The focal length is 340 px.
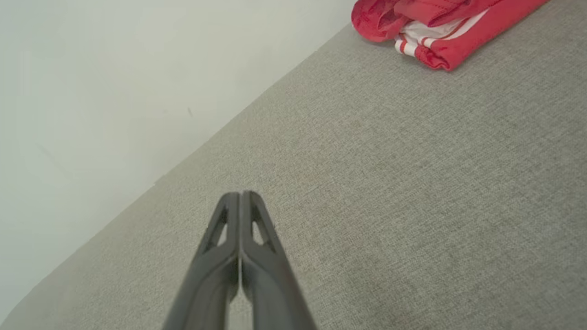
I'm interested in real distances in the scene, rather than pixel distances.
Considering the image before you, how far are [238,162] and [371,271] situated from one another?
0.20 meters

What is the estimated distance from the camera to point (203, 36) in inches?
22.86

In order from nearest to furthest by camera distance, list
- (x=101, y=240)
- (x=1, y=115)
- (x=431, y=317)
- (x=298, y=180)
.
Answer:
(x=431, y=317) → (x=298, y=180) → (x=101, y=240) → (x=1, y=115)

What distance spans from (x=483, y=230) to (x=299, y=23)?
51.8 centimetres

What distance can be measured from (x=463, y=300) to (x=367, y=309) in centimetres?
4.5

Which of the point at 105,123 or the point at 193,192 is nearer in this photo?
the point at 193,192

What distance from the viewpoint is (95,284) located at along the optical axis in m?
0.35

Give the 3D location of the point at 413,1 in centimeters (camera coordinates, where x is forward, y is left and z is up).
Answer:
(27.5, -8.9, 12.3)

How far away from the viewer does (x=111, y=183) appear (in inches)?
26.48

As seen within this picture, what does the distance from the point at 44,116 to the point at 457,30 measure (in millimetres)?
665

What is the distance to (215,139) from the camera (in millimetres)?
447

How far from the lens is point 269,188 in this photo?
28.1cm

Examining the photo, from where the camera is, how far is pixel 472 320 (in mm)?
148

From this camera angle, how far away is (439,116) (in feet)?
0.76

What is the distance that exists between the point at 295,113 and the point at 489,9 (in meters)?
0.17

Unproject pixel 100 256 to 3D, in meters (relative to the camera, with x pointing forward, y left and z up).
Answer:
(0.401, 0.250, -0.118)

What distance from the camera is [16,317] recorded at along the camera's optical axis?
477 millimetres

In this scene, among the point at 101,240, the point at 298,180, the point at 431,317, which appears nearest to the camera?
the point at 431,317

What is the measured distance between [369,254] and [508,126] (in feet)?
0.34

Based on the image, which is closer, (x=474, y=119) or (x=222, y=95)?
(x=474, y=119)

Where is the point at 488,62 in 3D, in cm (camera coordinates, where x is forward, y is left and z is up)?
(24.1, -12.7, 6.7)

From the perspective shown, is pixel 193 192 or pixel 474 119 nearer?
pixel 474 119

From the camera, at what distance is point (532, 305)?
0.14 metres
